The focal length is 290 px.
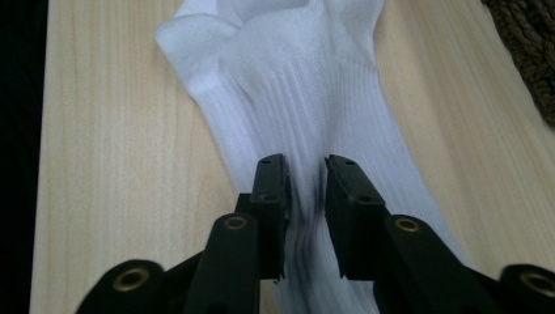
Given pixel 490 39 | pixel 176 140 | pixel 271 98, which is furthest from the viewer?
pixel 490 39

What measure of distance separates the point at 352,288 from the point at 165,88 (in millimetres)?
115

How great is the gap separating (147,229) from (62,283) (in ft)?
0.114

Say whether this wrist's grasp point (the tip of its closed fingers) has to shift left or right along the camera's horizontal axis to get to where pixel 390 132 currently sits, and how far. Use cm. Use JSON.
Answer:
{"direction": "right", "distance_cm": 3.9}

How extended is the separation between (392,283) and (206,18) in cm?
11.7

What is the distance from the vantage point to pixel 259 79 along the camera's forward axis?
10.4cm

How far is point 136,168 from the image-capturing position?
12.0cm

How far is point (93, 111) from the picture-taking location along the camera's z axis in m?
0.127

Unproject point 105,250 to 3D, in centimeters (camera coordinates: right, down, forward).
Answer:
(-6.7, 3.6, 11.0)

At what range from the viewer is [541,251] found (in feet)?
0.399

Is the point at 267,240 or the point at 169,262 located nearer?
the point at 267,240

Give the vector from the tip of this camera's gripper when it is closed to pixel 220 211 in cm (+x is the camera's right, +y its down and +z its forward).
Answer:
(-3.2, 1.6, 0.5)

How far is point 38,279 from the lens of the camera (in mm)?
105

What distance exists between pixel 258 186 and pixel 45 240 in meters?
0.094

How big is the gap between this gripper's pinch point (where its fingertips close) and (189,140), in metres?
0.051

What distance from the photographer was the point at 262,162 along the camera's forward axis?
0.093 metres

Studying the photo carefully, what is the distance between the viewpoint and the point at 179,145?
0.125 m

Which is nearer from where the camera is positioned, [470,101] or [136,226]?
[136,226]

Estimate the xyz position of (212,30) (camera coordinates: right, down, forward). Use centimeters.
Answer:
(-2.7, -5.3, 11.9)

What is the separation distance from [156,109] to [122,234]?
0.056 meters

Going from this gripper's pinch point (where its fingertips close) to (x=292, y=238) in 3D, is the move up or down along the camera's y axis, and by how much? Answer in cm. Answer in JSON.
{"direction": "down", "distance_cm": 2.0}

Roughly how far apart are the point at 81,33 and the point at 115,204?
0.291 ft

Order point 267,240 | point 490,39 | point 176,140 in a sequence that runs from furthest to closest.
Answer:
point 490,39 → point 176,140 → point 267,240

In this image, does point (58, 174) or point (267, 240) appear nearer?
point (267, 240)

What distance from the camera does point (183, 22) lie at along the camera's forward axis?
11.6 cm

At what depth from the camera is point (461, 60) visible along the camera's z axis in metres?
0.149

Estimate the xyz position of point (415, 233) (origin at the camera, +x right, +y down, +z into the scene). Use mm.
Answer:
(31, 17, 63)
